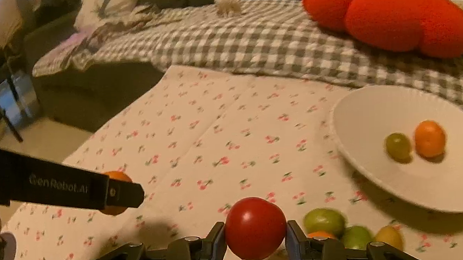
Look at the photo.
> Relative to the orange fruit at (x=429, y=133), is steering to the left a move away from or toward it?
away from
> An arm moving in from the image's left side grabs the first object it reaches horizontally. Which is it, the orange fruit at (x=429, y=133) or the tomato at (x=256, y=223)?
the tomato
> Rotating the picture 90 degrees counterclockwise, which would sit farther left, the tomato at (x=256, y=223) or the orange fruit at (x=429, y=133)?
the orange fruit
